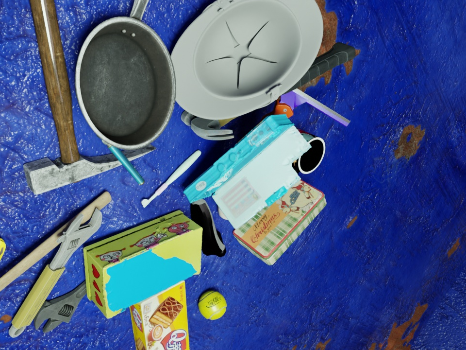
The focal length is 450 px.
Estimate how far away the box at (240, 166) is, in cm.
82.0
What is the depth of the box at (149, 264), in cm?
84.0
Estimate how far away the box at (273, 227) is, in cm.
102.1
